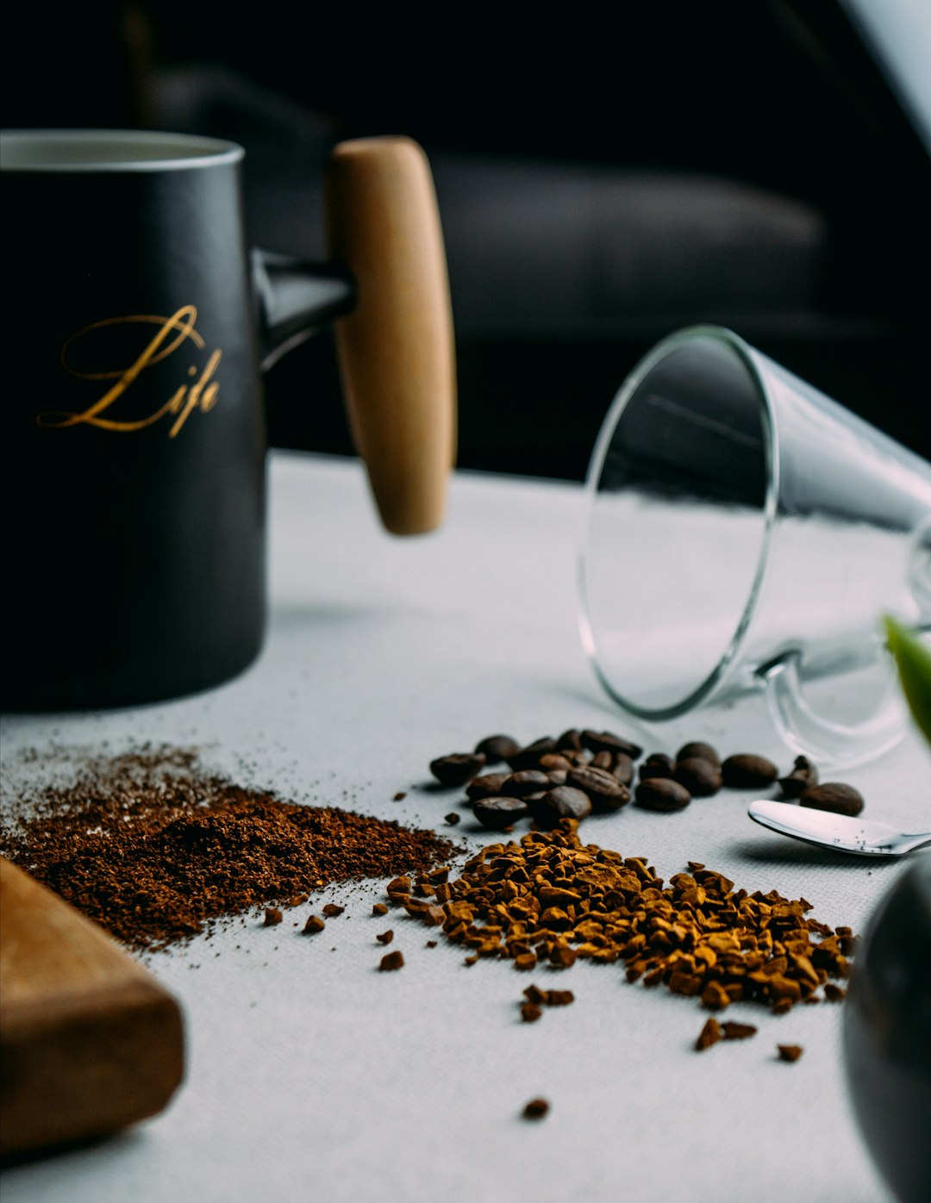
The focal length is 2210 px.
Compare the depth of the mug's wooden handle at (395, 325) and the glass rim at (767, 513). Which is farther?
The mug's wooden handle
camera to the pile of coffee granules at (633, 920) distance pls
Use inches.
Approximately 13.8 inches
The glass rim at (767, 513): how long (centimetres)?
Approximately 7.1 centimetres
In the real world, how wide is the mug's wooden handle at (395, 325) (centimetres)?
Approximately 2.4 centimetres
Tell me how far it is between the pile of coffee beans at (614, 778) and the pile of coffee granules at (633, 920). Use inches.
Approximately 2.0 inches
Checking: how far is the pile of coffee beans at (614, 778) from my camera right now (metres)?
Approximately 0.398 metres
